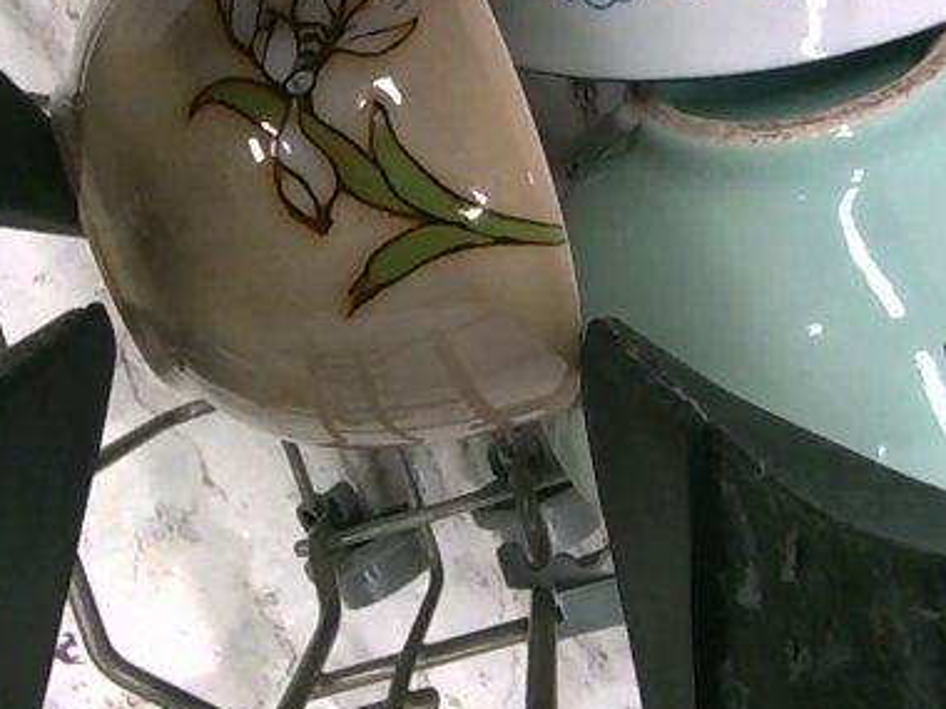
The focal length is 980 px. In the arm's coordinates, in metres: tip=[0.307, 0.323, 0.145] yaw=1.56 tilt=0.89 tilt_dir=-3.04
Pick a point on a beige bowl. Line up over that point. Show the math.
Beige bowl: at (324, 225)
Spot straight below the gripper: (340, 341)
Error right in the picture: about 0.002 m
Error up in the picture: about 0.018 m
Picture right, in the arm's axes = (cos(yaw), sin(yaw)) = (cos(1.56), sin(1.56)) = (0.011, 1.000)
Picture up, in the arm's axes = (-sin(yaw), cos(yaw)) = (-1.000, 0.011)
Move = error right * picture right + error up * picture up = 0.002 * (0.011, 1.000) + 0.018 * (-1.000, 0.011) = (-0.018, 0.002) m
Target = tip + move = (0.307, 0.323) + (-0.018, 0.002) = (0.289, 0.325) m
Distance to move = sqrt((-0.018)^2 + 0.002^2) = 0.018 m
Lined up to begin with (within 0.02 m)? 0.018 < 0.02, so yes
